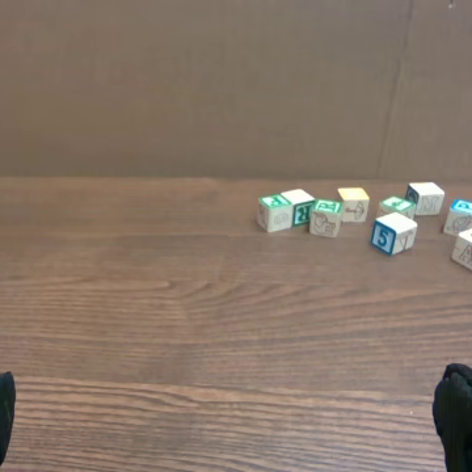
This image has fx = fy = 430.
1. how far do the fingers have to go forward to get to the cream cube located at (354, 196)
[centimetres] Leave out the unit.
38.2
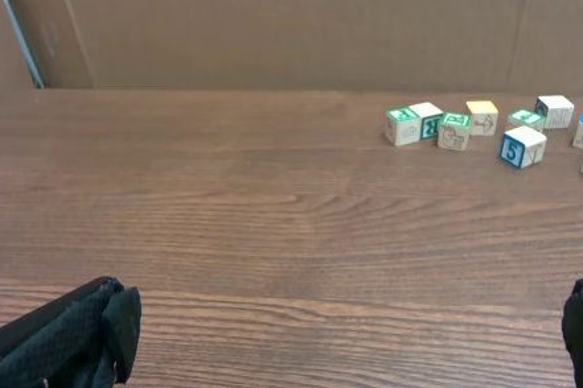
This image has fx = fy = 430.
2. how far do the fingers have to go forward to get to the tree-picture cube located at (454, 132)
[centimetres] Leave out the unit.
34.8
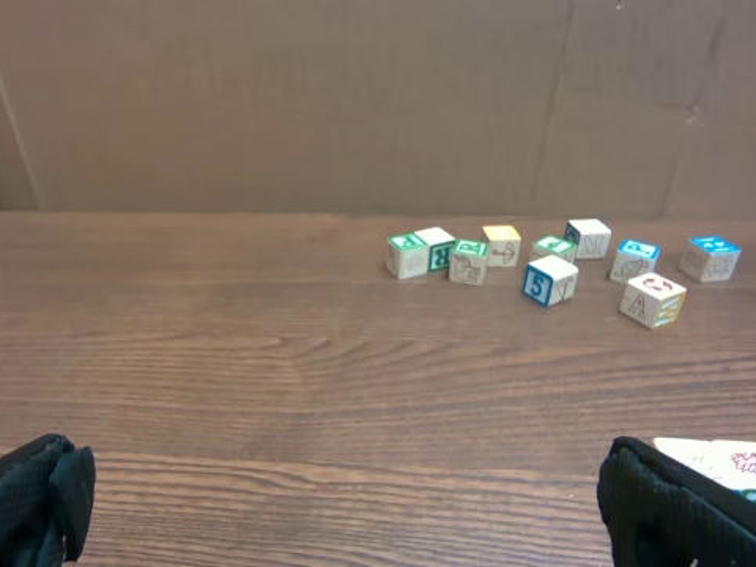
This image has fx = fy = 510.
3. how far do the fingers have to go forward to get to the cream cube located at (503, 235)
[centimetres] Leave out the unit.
38.6
